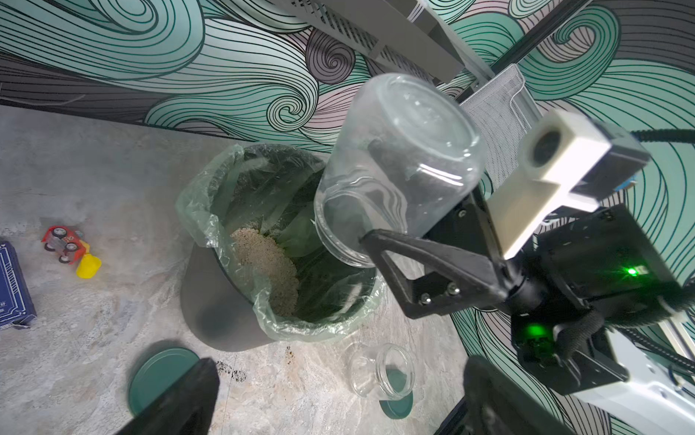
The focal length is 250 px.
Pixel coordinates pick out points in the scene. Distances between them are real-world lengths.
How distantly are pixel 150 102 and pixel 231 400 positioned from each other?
49.9cm

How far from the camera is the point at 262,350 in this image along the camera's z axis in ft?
1.335

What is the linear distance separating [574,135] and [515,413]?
12.8 cm

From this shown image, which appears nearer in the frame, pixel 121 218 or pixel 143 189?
pixel 121 218

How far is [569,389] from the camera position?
22.0 centimetres

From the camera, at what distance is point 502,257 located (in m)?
0.174

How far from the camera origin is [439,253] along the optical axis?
0.487 feet

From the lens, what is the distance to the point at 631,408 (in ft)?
0.727

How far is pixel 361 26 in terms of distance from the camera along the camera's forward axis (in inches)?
12.07

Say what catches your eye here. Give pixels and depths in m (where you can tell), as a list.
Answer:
- oatmeal (264, 266)
- upended jar (398, 166): 0.125 m

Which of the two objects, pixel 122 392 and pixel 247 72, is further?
pixel 247 72

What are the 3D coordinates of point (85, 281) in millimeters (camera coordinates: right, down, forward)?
(-348, 79, 318)

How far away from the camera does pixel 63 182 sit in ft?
1.147

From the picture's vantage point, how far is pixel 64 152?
366 mm

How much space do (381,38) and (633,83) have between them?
583 millimetres

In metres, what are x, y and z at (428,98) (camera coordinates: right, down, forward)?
(0.046, -0.063, 0.145)

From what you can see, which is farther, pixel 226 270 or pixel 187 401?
pixel 226 270

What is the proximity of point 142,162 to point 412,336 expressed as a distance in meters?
0.664
